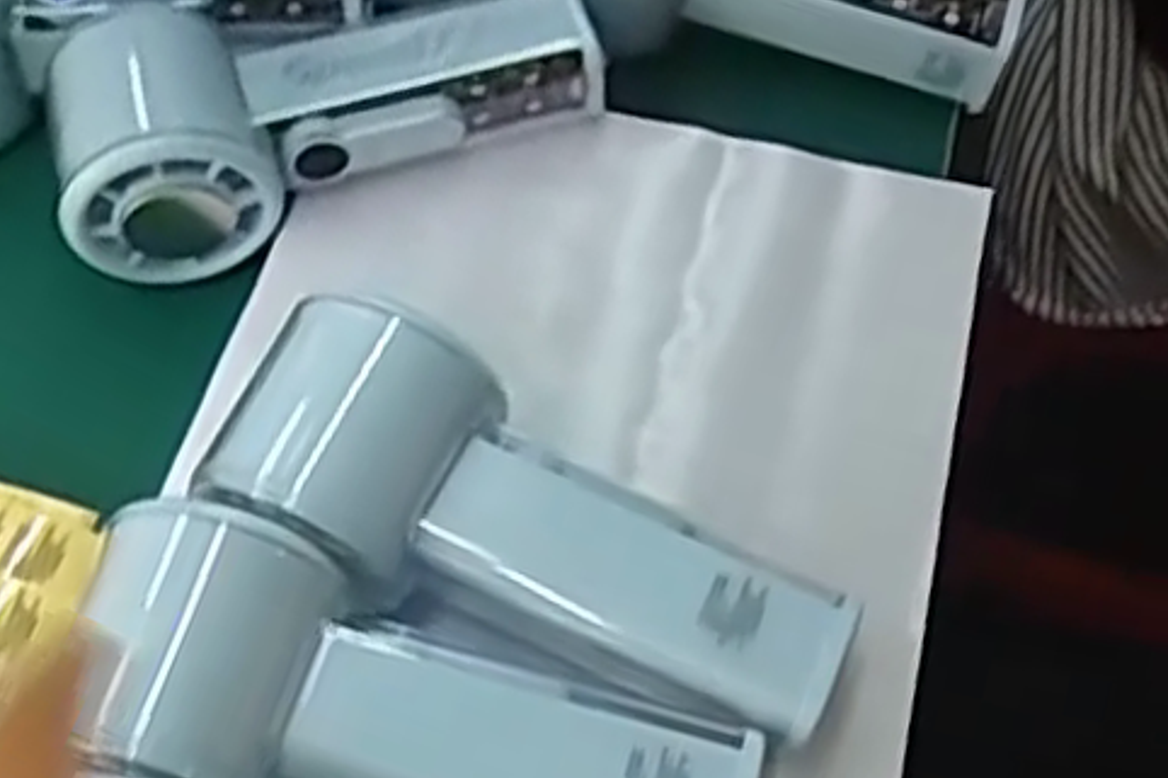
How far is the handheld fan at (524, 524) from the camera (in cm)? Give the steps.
Endpoints: (257, 371), (820, 723)
True span ≈ 15.7 cm
Span in pixels = √((820 - 257)² + (723 - 371)²) = 664 px
Focal length ≈ 1490 px
Depth = focal length · true span / span in pixels = 1490 · 15.7 / 664 = 35.2 cm
